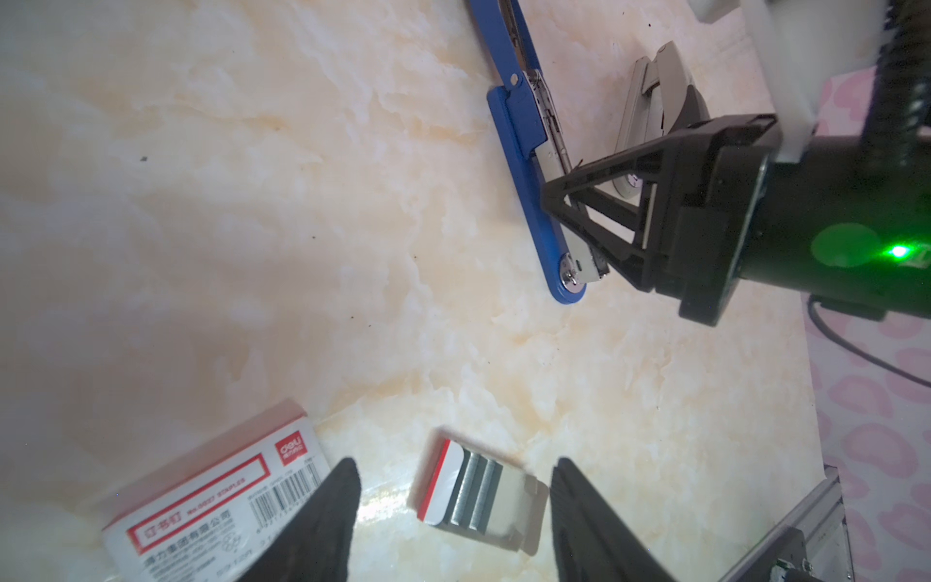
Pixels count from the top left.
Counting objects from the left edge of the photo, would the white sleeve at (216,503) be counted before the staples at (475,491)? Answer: Yes.
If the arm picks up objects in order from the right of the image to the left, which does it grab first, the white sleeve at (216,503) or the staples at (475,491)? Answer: The staples.
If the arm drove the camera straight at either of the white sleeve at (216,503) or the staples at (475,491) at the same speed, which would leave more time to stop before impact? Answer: The staples.
